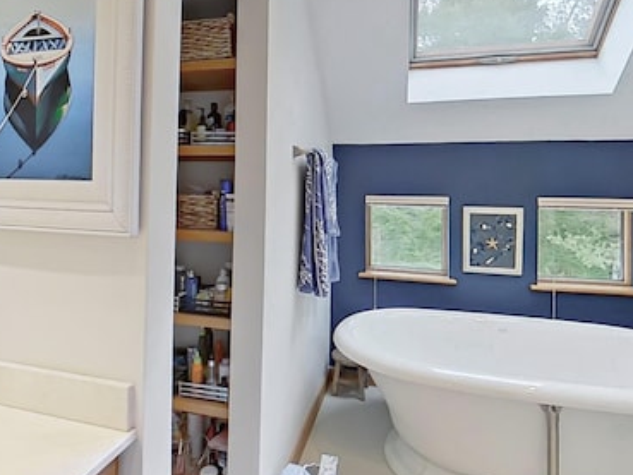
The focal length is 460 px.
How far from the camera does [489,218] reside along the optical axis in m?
3.27

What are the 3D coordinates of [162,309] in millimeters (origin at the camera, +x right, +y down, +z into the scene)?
(-336, 155, 975)

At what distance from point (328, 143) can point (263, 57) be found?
1.55 metres

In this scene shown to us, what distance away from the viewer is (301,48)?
2312mm

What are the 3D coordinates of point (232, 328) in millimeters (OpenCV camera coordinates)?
(-336, 356, 1796)

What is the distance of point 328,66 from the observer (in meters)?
2.80

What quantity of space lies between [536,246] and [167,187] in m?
2.85

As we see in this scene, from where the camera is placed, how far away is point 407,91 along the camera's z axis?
2968mm

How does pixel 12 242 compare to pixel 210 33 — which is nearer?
pixel 12 242

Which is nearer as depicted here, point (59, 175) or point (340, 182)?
point (59, 175)

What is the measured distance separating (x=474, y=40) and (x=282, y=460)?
2.55 metres

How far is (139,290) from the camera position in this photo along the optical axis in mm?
917

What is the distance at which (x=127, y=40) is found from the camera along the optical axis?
2.87 ft

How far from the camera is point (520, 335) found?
2.91 meters

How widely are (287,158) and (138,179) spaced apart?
1.23 m

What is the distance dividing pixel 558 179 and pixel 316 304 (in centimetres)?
178

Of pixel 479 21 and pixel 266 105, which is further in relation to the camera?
pixel 479 21

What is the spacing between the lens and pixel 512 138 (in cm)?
314

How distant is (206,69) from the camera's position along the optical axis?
1.80 m

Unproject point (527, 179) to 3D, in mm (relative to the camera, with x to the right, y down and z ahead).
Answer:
(1385, -391, 3193)

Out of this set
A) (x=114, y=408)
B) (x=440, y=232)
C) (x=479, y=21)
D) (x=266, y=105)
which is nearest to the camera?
(x=114, y=408)

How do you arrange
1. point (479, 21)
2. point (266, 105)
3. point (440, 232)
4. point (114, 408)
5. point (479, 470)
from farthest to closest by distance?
point (440, 232), point (479, 21), point (479, 470), point (266, 105), point (114, 408)

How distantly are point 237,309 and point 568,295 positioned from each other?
94.5 inches
